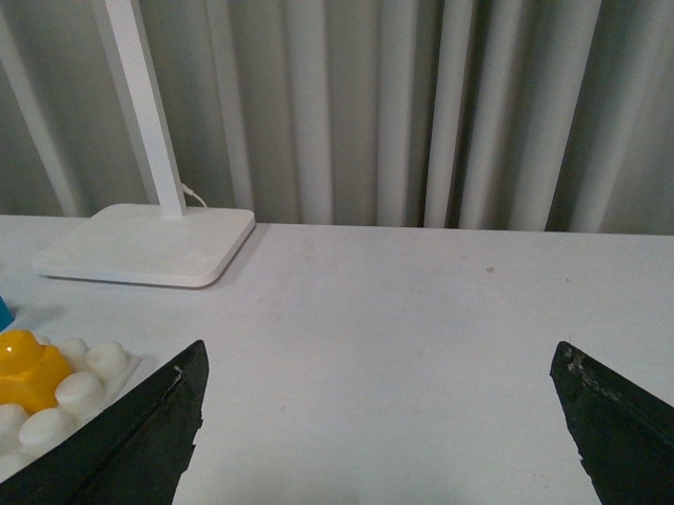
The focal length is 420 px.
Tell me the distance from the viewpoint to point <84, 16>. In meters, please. Its depth is about 0.494 m.
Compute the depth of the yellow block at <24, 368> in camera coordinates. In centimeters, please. About 25.8 cm from the camera.
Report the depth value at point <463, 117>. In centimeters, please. Maybe 50.8 cm.
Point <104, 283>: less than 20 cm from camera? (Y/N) N
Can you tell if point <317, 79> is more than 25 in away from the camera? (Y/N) N
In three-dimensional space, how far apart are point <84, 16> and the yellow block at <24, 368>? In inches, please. They're about 17.3 in apart.
